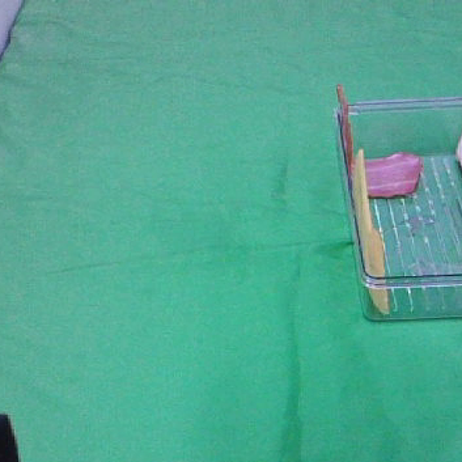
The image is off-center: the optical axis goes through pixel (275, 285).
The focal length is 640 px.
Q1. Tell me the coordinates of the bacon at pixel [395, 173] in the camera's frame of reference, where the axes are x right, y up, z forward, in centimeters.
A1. (9.8, 9.1, 52.4)

